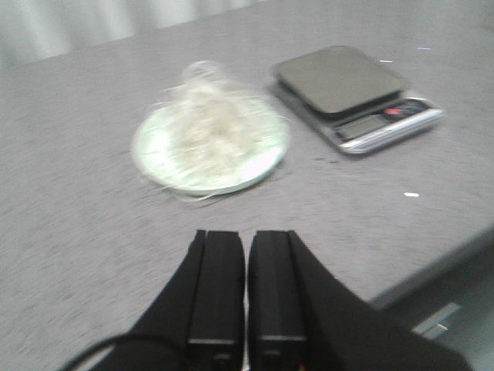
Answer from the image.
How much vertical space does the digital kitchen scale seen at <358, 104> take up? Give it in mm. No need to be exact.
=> 38 mm
